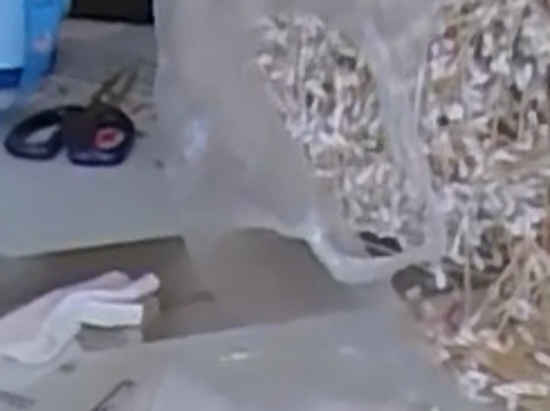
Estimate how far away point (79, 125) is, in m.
1.035
